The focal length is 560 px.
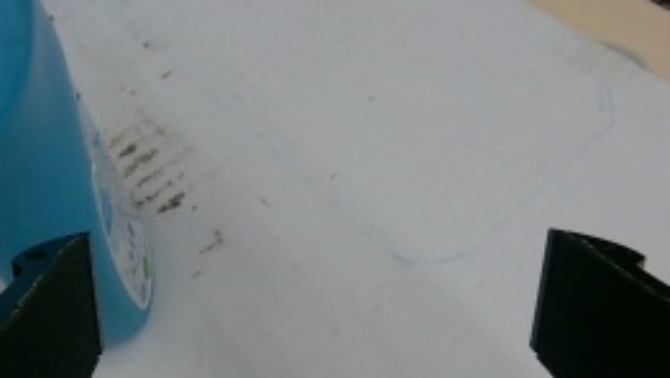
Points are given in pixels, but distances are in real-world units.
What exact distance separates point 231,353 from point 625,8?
0.360m

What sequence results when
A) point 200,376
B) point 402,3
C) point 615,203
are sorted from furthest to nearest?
point 402,3, point 615,203, point 200,376

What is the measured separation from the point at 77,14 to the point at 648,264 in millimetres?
362

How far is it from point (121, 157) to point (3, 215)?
148mm

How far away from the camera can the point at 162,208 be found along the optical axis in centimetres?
27.8

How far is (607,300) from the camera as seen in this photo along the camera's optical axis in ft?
0.295

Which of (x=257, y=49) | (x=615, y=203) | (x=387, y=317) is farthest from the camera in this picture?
(x=257, y=49)

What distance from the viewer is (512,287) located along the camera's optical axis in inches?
10.49

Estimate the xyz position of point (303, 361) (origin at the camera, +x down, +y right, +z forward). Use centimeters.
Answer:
(7.5, -1.4, 23.8)

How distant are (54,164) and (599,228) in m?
0.250

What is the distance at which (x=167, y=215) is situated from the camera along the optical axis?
27.5cm

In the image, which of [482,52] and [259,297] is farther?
[482,52]

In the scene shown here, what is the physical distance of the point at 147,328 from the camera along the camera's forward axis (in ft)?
0.788

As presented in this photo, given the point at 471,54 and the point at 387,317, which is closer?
the point at 387,317

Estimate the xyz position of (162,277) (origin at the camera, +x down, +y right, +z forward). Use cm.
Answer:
(4.2, -8.2, 25.5)

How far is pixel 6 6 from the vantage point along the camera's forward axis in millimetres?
125

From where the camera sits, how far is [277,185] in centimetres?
29.1

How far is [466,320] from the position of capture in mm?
255

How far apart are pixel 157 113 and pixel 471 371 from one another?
0.704 ft

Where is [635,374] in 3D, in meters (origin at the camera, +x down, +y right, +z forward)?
(0.027, 0.042, 0.084)

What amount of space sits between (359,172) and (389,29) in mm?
116

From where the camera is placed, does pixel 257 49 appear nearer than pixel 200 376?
No

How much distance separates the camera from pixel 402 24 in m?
0.371
